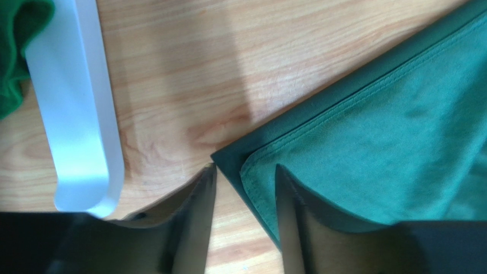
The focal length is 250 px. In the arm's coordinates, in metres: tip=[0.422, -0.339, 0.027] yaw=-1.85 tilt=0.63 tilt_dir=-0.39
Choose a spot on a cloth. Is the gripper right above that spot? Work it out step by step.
Cloth: at (381, 144)
Going straight down, the gripper lands at: (244, 164)
Offset right in the picture ≈ 0.091 m
Offset up in the picture ≈ 0.013 m
Picture right, in the arm's axes = (cos(yaw), sin(yaw)) = (cos(-1.85), sin(-1.85)) = (-0.276, -0.961)
Picture up, in the arm's axes = (-sin(yaw), cos(yaw)) = (0.961, -0.276)
Move = offset right * picture right + offset up * picture up = 0.091 * (-0.276, -0.961) + 0.013 * (0.961, -0.276) = (-0.013, -0.091) m
Goal = tip + move = (0.422, -0.339) + (-0.013, -0.091) = (0.409, -0.430) m
Length of the move = sqrt((-0.013)^2 + (-0.091)^2) = 0.092 m
Lined up (within 0.02 m)? 0.092 >= 0.02, so no
